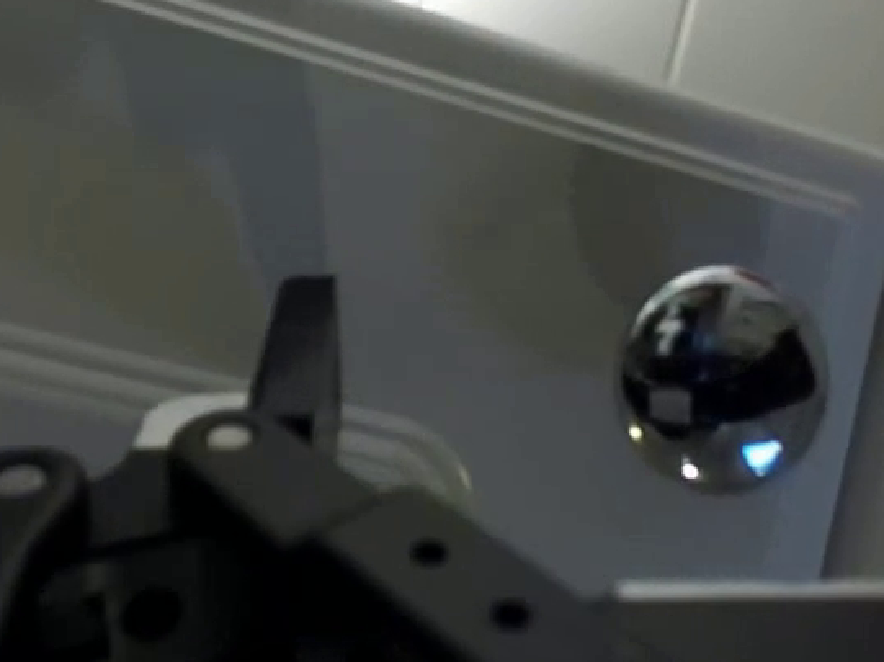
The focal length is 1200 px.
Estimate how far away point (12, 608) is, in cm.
9.3
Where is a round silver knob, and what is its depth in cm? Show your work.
Location: (721, 381)
Edge pixels: (681, 481), (764, 282)
Span in the image = √((764 − 681)² + (481 − 282)²) = 216 px
True span ≈ 3.0 cm
Depth = focal length × true span ÷ span in the image = 1200 × 3.0 ÷ 216 = 16.7 cm
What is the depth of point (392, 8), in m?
0.174
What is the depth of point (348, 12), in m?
0.171
